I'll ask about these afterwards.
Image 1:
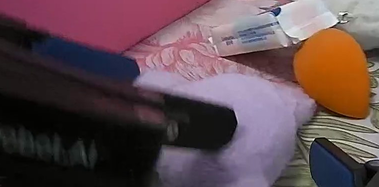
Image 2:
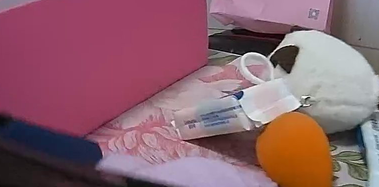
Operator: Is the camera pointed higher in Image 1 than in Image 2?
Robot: No.
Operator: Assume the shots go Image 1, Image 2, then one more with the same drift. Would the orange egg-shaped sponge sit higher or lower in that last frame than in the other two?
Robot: Lower.
